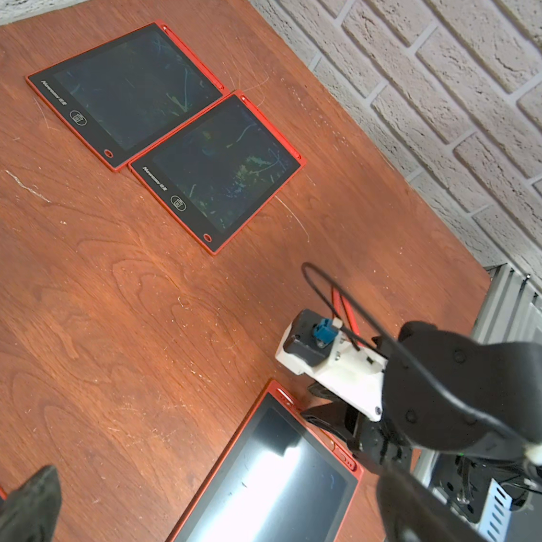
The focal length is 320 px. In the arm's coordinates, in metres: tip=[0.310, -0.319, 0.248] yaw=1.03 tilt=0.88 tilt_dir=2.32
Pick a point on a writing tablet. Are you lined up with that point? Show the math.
Writing tablet: pixel (269, 507)
Where the gripper would land if it went straight down: (145, 438)
Offset right in the image ≈ 0.124 m
Offset up in the image ≈ -0.060 m
Image right, in the arm's axes = (cos(yaw), sin(yaw)) = (cos(1.03), sin(1.03)) = (0.515, 0.857)
Image up, in the arm's axes = (-sin(yaw), cos(yaw)) = (-0.857, 0.515)
Move = offset right * image right + offset up * image up = 0.124 * (0.515, 0.857) + (-0.060) * (-0.857, 0.515) = (0.115, 0.075) m
New position = tip + move = (0.310, -0.319) + (0.115, 0.075) = (0.425, -0.244) m
Distance to move = sqrt(0.115^2 + 0.075^2) = 0.137 m
Lined up (within 0.02 m)? 0.137 >= 0.02, so no
